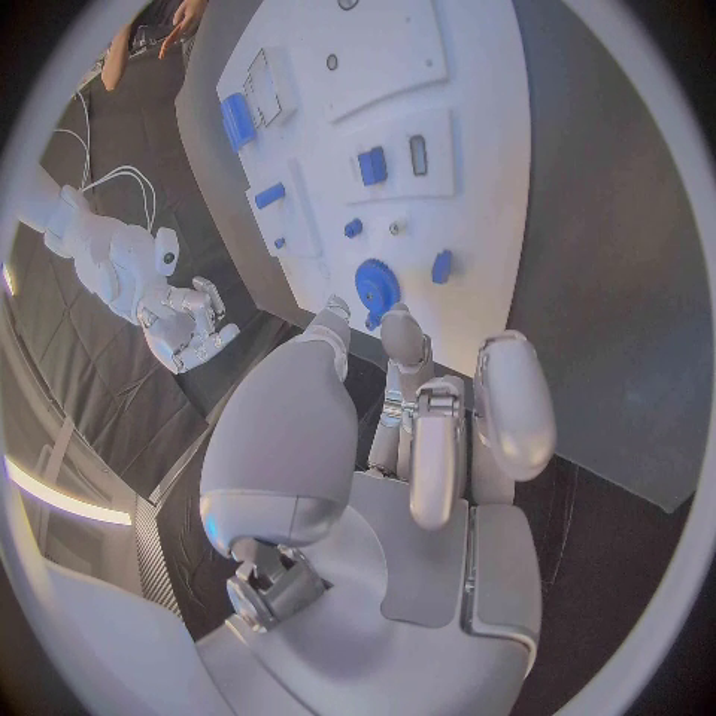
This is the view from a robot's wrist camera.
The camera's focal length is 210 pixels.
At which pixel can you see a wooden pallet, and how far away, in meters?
I don't see a wooden pallet.
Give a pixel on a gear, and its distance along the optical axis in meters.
[376, 282], 0.214 m
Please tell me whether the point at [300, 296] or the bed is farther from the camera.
I can't tell, because I don't see any bed.
